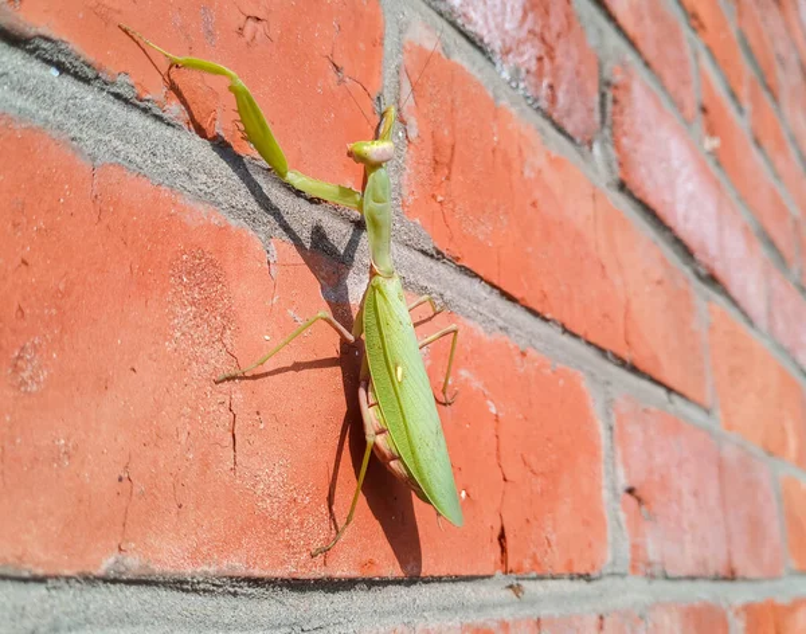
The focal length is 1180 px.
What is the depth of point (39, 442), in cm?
29.1
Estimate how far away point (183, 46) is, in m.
0.347
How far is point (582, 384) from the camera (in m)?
0.486
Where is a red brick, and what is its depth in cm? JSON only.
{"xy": [543, 227], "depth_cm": 49.1}
